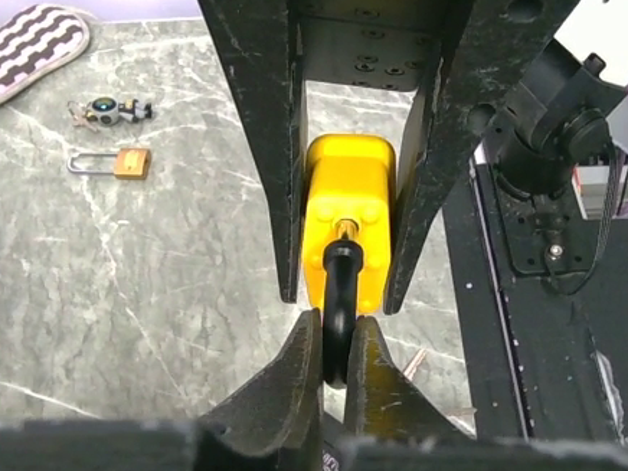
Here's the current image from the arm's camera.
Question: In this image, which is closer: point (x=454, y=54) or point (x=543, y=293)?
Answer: Point (x=454, y=54).

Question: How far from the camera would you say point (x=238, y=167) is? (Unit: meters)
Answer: Roughly 0.530 meters.

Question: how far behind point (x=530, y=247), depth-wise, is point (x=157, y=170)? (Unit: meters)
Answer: Roughly 0.078 meters.

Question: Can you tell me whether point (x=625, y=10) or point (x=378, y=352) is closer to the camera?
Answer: Point (x=378, y=352).

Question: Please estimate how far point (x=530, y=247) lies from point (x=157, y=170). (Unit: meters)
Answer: Roughly 0.339 meters.

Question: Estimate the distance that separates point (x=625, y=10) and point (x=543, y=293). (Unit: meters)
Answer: Roughly 0.214 meters.

